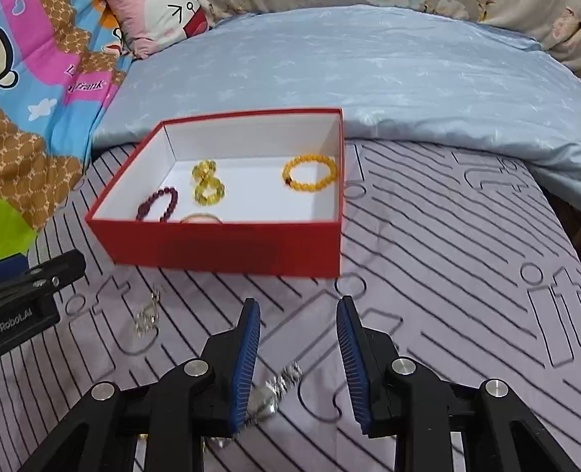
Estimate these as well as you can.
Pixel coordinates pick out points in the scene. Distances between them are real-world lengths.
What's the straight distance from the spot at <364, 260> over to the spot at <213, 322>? 13.7cm
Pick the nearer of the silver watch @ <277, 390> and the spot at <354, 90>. The silver watch @ <277, 390>
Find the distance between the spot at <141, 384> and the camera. 20.7cm
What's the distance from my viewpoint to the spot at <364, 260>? 26.6cm
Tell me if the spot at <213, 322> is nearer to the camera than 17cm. No
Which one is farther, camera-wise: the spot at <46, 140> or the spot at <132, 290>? The spot at <46, 140>
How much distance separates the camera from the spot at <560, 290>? 21.0cm
